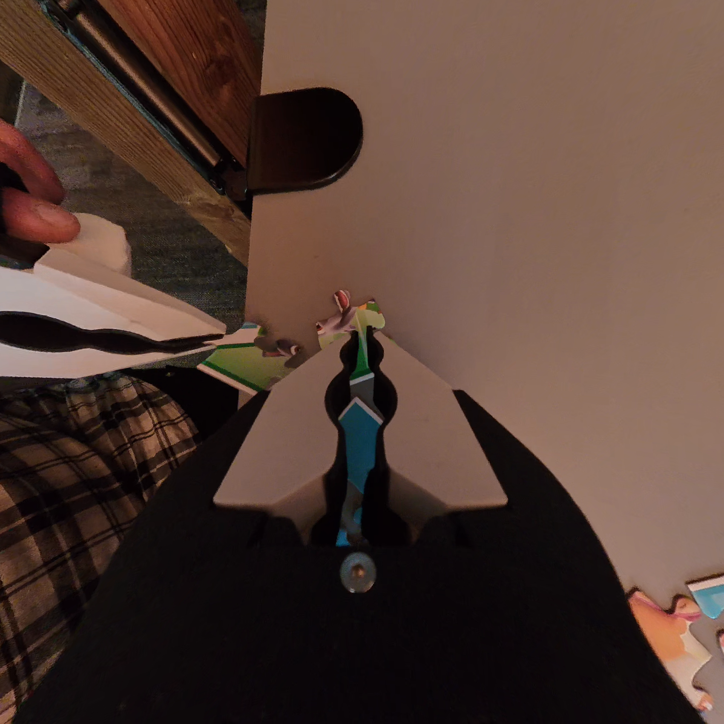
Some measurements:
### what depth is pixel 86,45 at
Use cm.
18 cm.

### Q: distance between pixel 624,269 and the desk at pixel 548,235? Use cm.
4 cm.

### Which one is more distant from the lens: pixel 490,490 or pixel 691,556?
Pixel 691,556.

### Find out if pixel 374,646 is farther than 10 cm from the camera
No.

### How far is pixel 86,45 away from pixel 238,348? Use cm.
21 cm.

